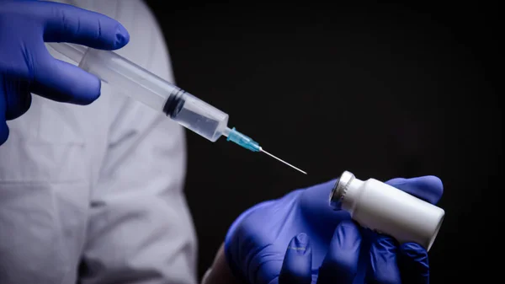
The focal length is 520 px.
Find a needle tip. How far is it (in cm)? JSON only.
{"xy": [282, 161], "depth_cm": 27.4}
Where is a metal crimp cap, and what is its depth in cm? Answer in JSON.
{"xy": [340, 190], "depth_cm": 25.1}
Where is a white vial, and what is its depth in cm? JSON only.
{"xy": [387, 210], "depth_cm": 24.4}
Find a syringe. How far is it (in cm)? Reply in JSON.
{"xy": [156, 93], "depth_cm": 27.9}
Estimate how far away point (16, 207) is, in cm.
31.0
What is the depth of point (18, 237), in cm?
30.8
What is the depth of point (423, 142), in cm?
37.6
